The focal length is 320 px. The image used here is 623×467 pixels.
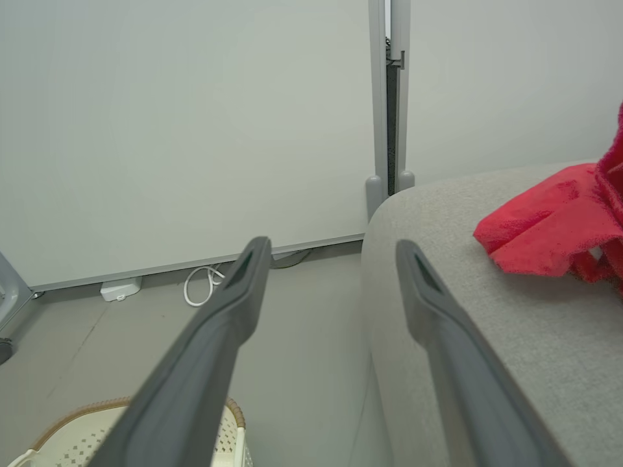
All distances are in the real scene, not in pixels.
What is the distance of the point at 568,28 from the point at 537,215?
63.0cm

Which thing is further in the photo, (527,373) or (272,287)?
(272,287)

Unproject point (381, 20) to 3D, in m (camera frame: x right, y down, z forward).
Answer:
(0.129, -0.398, 0.569)

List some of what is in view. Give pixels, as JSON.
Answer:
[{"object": "seat", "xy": [507, 350]}]

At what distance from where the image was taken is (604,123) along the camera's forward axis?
68.9cm

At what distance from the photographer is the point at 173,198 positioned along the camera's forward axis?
738 millimetres

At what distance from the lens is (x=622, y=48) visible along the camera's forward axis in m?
0.596

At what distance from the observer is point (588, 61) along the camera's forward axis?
61.0 cm

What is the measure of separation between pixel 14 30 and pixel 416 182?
833 mm

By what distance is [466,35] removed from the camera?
1.909 feet

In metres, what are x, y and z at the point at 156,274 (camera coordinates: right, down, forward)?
(-0.451, 0.118, 0.942)

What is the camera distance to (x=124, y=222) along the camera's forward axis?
762 millimetres

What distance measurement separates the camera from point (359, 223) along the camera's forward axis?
0.811 m

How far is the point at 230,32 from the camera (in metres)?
0.566

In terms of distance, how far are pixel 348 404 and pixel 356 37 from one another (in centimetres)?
67.2

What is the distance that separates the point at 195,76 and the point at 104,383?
0.641 meters

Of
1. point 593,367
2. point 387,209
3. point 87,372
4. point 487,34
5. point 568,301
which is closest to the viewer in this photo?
point 593,367

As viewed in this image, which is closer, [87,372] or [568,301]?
[568,301]
